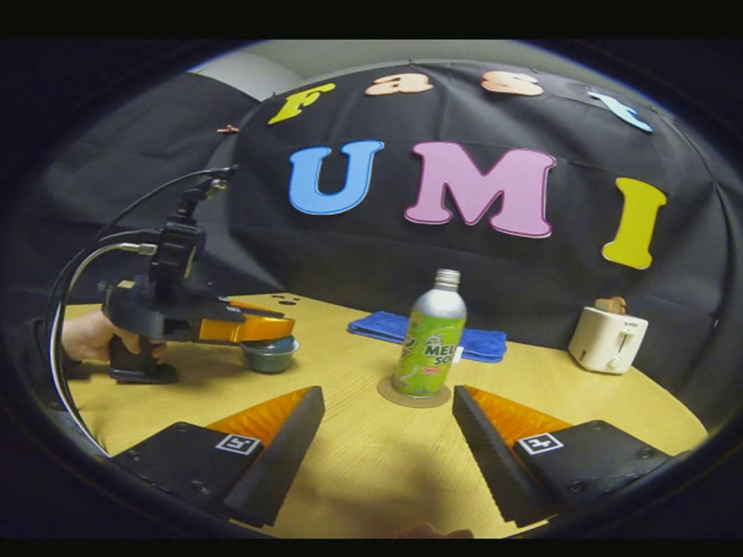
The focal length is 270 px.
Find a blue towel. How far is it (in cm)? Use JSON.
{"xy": [483, 343], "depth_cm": 54.1}
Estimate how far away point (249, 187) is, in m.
0.77
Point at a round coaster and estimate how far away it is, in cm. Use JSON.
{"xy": [414, 402], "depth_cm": 30.6}
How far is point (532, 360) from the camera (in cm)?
48.9
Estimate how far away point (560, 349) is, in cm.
58.3
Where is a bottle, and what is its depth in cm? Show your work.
Pixel: (436, 315)
Opposite edges: (407, 326), (459, 341)
Apparent size = √((459 − 407)² + (341 − 326)²) = 54 px
Physical size ≈ 6.3 cm
Depth = focal length × physical size ÷ apparent size = 270 × 6.3 ÷ 54 = 31.5 cm
